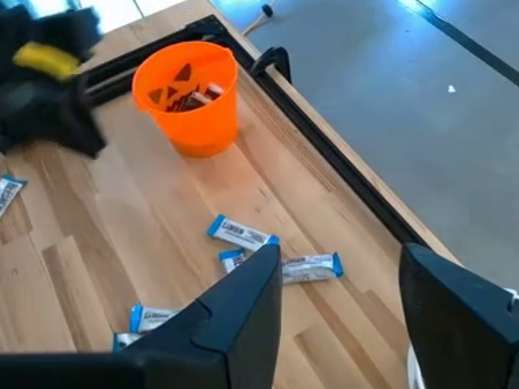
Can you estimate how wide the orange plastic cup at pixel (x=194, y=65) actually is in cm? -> 14.1 centimeters
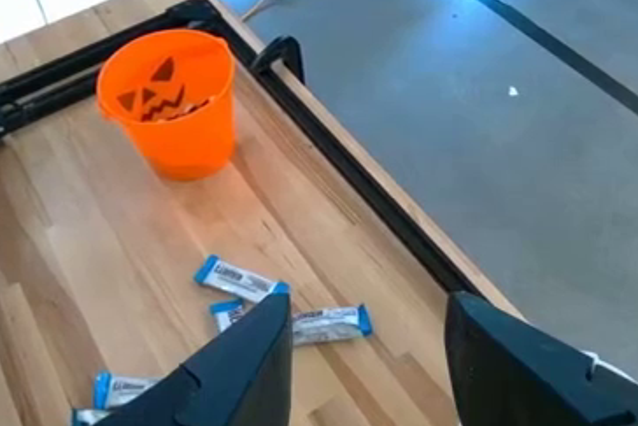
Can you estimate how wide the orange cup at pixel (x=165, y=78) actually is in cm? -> 13.9 centimeters
